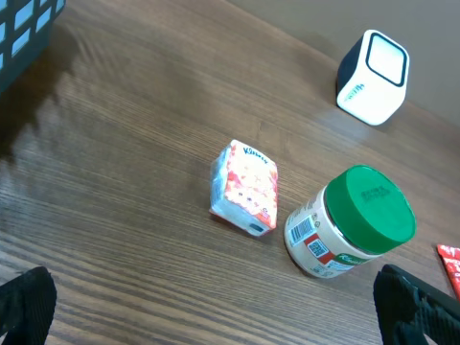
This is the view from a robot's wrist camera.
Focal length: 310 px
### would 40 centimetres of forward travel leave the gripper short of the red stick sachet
No

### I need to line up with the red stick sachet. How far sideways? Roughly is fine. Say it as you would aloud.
Right: twenty-eight centimetres

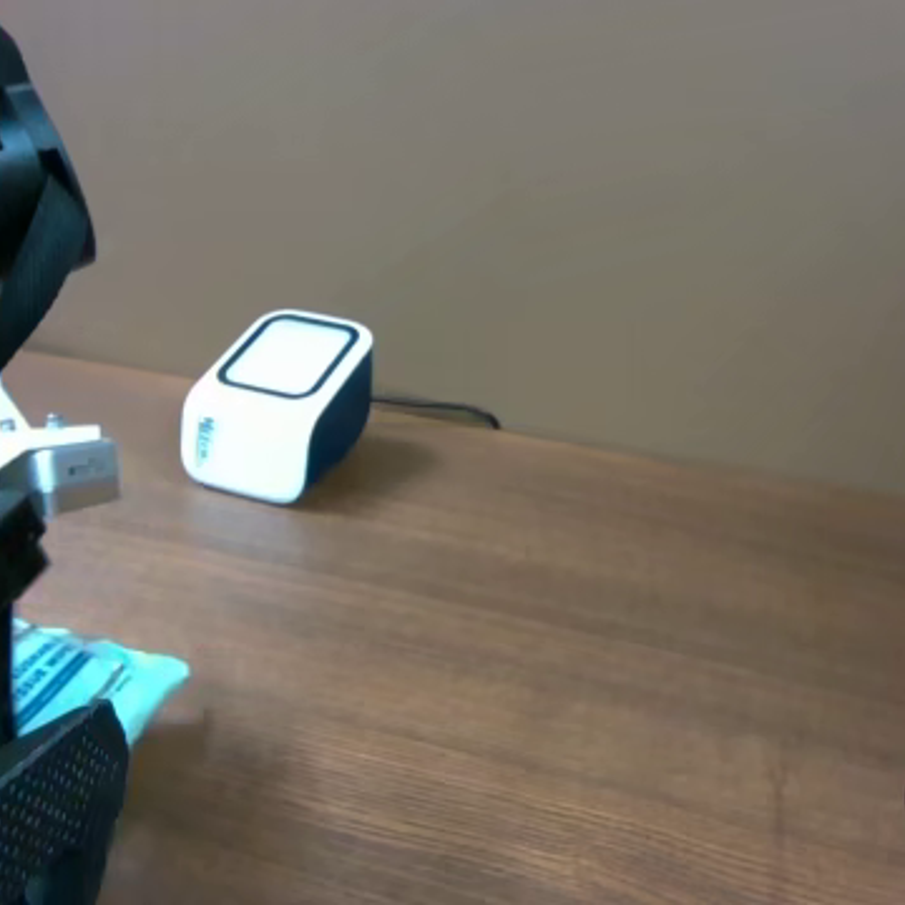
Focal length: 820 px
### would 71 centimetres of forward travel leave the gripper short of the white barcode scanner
No

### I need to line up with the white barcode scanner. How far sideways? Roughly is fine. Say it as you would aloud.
Left: fifteen centimetres

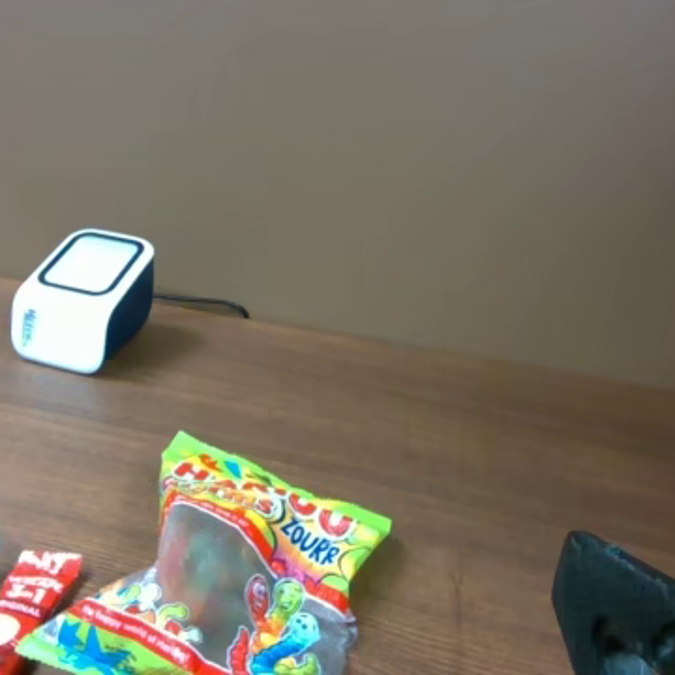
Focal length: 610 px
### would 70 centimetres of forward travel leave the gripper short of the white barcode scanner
No

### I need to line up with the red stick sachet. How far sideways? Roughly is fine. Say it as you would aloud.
Left: eleven centimetres

